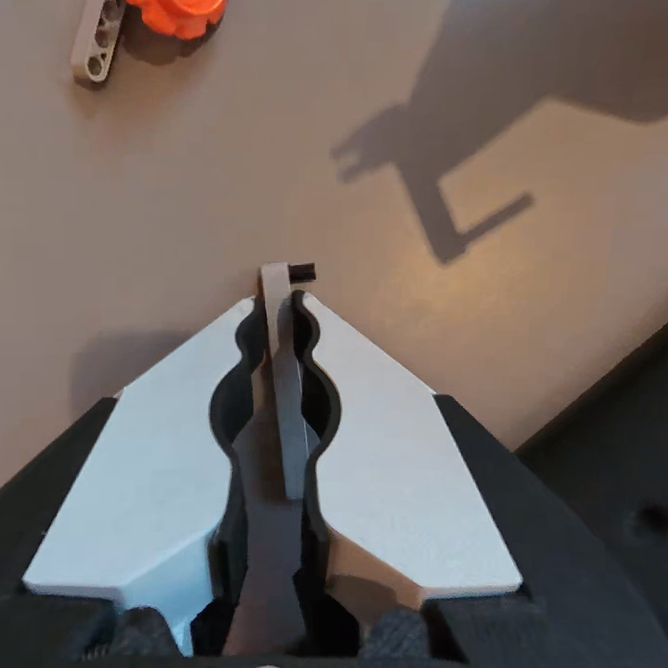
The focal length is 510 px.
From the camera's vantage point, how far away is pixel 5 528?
0.066 m

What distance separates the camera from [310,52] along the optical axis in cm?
15.5

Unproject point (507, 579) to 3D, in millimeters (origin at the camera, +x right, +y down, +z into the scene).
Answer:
(22, 32, 66)

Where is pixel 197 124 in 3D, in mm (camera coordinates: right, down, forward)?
(-43, -64, 154)

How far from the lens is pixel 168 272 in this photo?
15.3cm

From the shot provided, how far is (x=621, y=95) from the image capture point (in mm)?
159

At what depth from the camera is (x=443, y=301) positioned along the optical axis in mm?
158

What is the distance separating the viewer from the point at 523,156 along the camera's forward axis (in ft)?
0.520

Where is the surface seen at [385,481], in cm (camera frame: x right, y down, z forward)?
(0.7, 2.3, 7.9)

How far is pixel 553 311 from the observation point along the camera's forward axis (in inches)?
6.26

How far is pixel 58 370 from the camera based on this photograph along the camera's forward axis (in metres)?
0.151

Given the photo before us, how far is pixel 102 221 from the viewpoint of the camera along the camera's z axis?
15.2 centimetres
